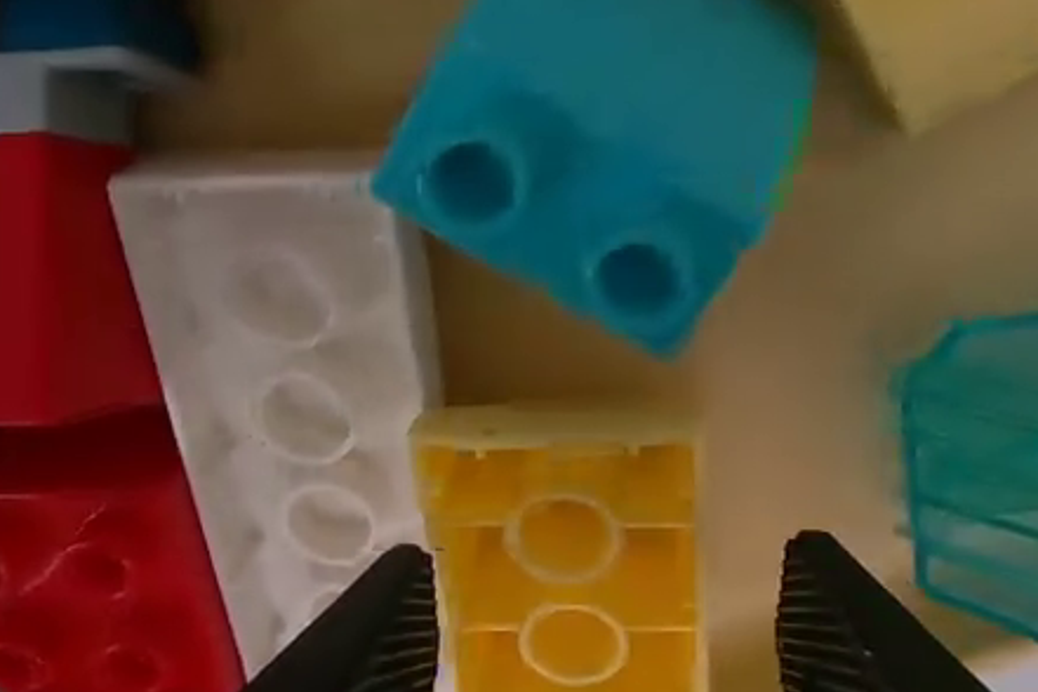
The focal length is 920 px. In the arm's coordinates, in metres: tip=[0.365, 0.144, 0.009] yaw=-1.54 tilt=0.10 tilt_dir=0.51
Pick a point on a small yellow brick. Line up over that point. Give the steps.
Small yellow brick: at (568, 589)
Going straight down, the gripper lands at: (615, 516)
Error right in the picture ≈ -0.005 m
Error up in the picture ≈ -0.011 m
Picture right, in the arm's axes = (cos(yaw), sin(yaw)) = (cos(-1.54), sin(-1.54)) = (0.031, -1.000)
Picture up, in the arm's axes = (-sin(yaw), cos(yaw)) = (1.000, 0.031)
Move = error right · picture right + error up · picture up = -0.005 · (0.031, -1.000) + (-0.011) · (1.000, 0.031) = (-0.011, 0.005) m
New position = tip + move = (0.365, 0.144) + (-0.011, 0.005) = (0.354, 0.149) m
Distance to move = √((-0.011)² + 0.005²) = 0.012 m
Lined up before moving (within 0.02 m)? 0.012 < 0.02, so yes
